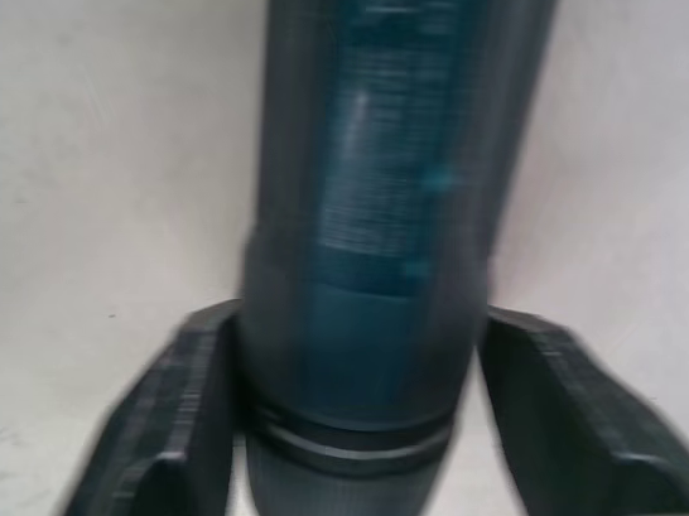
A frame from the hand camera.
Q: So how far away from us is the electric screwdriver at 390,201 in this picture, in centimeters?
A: 5.9 centimeters.
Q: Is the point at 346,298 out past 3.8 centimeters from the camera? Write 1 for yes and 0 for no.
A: 1
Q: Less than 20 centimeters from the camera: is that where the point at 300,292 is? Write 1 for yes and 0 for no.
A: 1
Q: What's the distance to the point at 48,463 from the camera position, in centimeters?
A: 12.5 centimeters.
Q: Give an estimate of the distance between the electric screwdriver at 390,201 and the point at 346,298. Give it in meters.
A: 0.013 meters.
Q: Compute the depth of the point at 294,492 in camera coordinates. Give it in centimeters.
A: 7.6 centimeters.
